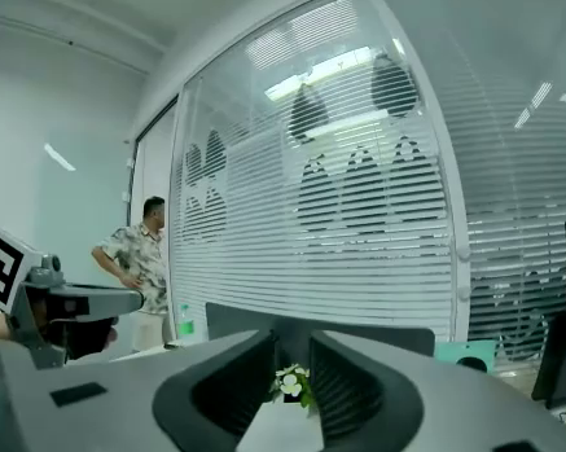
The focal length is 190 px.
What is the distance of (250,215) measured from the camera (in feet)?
2.418

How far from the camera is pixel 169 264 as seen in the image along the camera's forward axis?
0.957 meters

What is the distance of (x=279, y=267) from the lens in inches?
25.48

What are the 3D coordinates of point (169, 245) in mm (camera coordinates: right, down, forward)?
(-605, 101, 965)

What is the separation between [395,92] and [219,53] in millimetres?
1015

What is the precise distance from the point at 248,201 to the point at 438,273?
663 millimetres

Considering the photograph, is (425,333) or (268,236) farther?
(268,236)

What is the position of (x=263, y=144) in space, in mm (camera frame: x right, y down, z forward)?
(-78, -318, 732)

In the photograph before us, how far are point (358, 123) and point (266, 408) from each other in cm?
87.5

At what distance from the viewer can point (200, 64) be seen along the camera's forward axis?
98.8 cm

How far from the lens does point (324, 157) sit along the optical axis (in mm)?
595

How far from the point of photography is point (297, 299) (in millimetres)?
595

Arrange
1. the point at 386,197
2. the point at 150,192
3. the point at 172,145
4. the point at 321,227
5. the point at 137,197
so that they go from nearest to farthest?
1. the point at 386,197
2. the point at 321,227
3. the point at 172,145
4. the point at 150,192
5. the point at 137,197

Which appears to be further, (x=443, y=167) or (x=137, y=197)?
(x=137, y=197)

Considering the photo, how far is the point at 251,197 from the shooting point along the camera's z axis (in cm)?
74.2

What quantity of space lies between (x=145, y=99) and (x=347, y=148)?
2.083 meters

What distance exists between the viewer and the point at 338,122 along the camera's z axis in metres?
0.571

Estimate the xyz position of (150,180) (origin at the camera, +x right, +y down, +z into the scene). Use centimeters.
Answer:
(-97.5, -33.4, 129.1)

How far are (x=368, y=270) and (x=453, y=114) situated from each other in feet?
1.582

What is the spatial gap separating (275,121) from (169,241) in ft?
2.604

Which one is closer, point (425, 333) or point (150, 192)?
point (425, 333)

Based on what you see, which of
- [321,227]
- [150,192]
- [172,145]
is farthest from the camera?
[150,192]

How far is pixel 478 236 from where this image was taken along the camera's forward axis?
33.5 cm
